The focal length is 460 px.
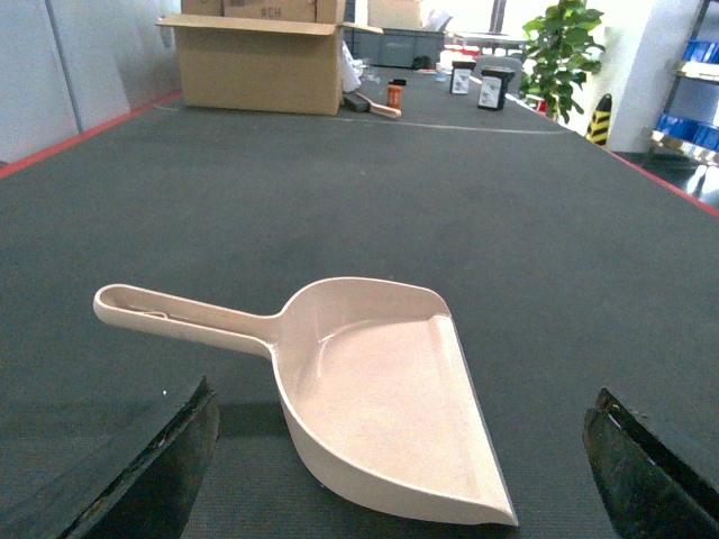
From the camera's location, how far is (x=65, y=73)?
1.041 m

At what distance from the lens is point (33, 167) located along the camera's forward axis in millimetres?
910

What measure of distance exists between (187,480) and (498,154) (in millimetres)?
1138

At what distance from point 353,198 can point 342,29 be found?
2.578 ft

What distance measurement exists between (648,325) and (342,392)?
1.108 ft

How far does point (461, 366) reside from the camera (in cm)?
39.3

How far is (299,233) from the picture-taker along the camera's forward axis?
2.153 ft

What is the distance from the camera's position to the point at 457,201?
805 mm

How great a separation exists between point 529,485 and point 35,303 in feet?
1.628

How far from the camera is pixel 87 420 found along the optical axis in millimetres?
331

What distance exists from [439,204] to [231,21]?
2.931 feet

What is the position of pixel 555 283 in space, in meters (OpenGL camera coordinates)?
(0.224, -0.005, -0.551)

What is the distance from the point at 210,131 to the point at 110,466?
1.348 meters

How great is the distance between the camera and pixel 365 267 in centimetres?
56.6

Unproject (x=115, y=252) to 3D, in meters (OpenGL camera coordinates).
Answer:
(-0.331, 0.036, -0.580)

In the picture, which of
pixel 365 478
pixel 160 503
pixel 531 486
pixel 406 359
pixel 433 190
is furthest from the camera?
pixel 433 190

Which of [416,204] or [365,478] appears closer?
[365,478]

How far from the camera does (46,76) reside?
0.976 m

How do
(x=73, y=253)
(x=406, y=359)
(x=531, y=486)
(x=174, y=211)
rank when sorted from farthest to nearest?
(x=174, y=211)
(x=73, y=253)
(x=406, y=359)
(x=531, y=486)

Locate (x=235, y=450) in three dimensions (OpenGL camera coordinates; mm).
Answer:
(-97, -122, -319)

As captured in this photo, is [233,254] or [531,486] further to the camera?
[233,254]

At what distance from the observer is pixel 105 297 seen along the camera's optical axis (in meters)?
0.319
